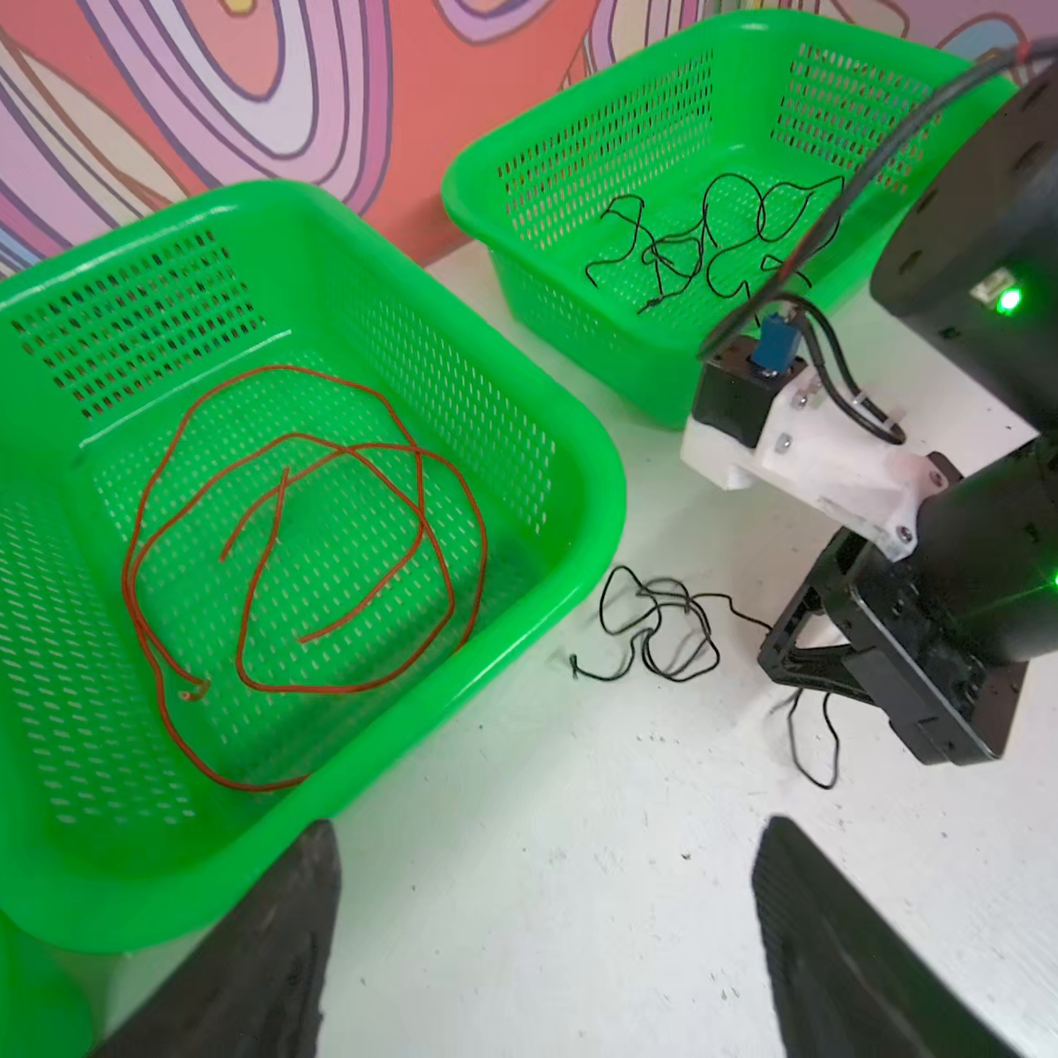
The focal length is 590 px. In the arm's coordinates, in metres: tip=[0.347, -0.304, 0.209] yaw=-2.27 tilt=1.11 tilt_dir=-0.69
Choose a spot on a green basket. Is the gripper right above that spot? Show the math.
Green basket: pixel (34, 398)
Going straight down, the gripper lands at: (563, 941)
Gap right in the image ≈ -0.326 m
Gap up in the image ≈ 0.266 m
Image right, in the arm's axes = (cos(yaw), sin(yaw)) = (cos(-2.27), sin(-2.27)) = (-0.644, -0.765)
Image up, in the arm's axes = (-sin(yaw), cos(yaw)) = (0.765, -0.644)
Move = gap right × image right + gap up × image up = -0.326 × (-0.644, -0.765) + 0.266 × (0.765, -0.644) = (0.413, 0.078) m
Goal = tip + move = (0.347, -0.304) + (0.413, 0.078) = (0.760, -0.226) m
Length of the move = √(0.413² + 0.078²) = 0.420 m
Lined up (within 0.02 m)? 0.420 ≥ 0.02, so no
